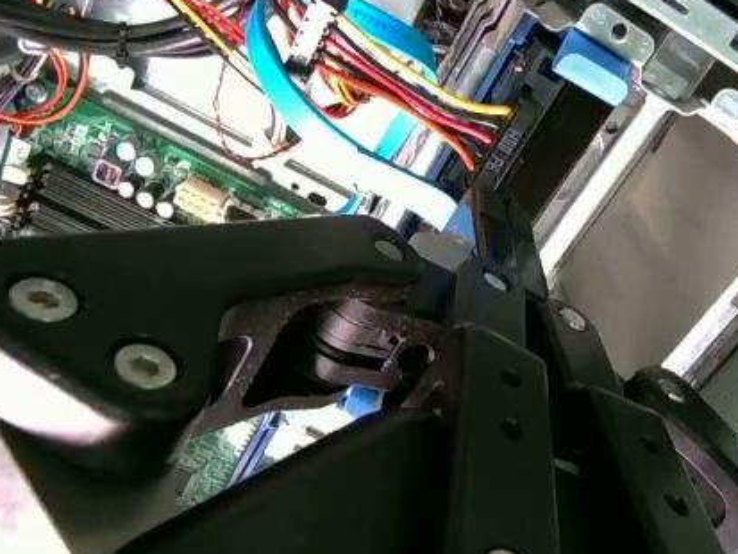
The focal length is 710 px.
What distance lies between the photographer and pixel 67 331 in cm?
7.2

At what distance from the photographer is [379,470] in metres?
0.080

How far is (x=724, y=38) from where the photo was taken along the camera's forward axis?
13.5cm

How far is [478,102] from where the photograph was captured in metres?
0.160

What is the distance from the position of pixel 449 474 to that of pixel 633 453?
0.095 ft

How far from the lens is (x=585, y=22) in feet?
0.479

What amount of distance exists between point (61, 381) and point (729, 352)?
15.0cm

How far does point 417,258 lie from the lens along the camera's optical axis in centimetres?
11.5

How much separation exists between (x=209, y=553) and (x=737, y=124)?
145 millimetres

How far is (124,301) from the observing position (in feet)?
0.258

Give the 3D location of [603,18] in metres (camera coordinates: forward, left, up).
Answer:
(0.145, -0.050, 0.055)

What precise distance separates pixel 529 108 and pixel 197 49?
0.509 feet

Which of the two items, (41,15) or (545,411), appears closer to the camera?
(545,411)

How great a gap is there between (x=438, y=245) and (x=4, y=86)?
241 millimetres

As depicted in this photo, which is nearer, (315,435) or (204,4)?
(204,4)

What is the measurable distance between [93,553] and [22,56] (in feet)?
0.892

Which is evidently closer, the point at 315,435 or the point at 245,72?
the point at 245,72

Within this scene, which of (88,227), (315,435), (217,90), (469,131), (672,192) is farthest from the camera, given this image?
(315,435)

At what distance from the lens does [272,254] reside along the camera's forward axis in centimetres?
9.7

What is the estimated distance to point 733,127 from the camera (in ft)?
0.511

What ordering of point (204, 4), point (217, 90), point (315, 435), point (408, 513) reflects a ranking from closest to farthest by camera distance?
point (408, 513)
point (204, 4)
point (217, 90)
point (315, 435)

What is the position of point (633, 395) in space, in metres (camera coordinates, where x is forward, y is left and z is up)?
(0.118, -0.046, -0.021)

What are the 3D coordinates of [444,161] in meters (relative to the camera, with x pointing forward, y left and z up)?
(0.175, -0.019, 0.029)
